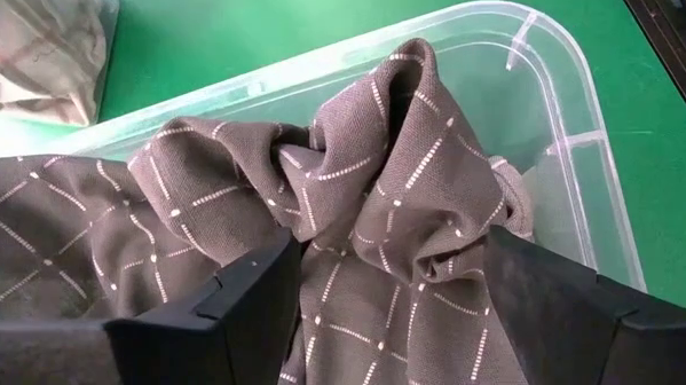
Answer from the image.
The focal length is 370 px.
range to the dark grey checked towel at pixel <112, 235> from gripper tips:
0.147 m.
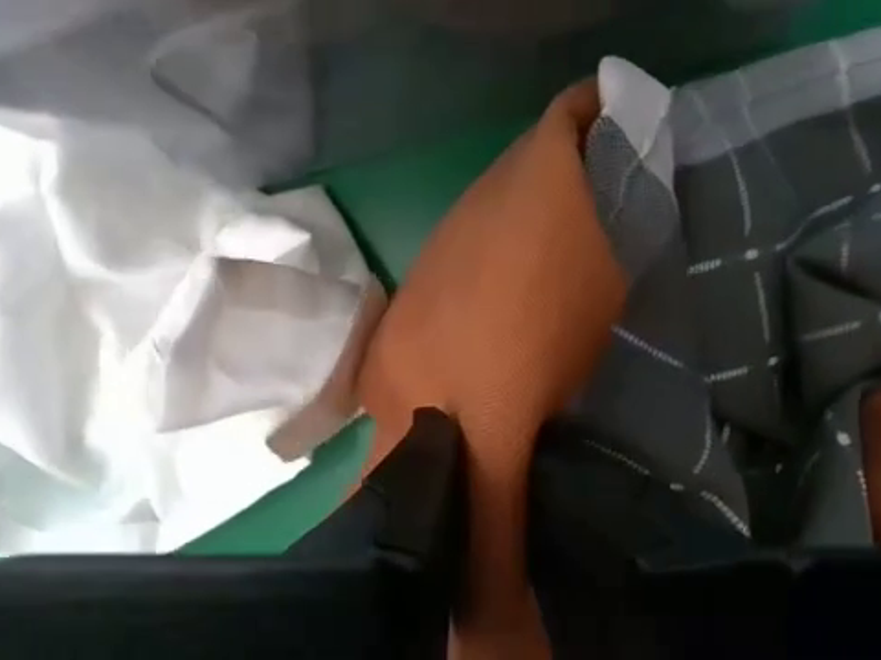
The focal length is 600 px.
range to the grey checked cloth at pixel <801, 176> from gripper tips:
0.149 m.
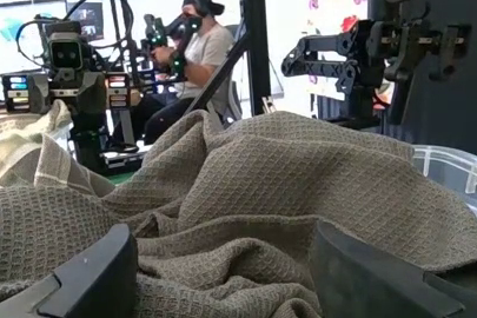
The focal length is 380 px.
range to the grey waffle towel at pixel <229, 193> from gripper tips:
0.121 m.
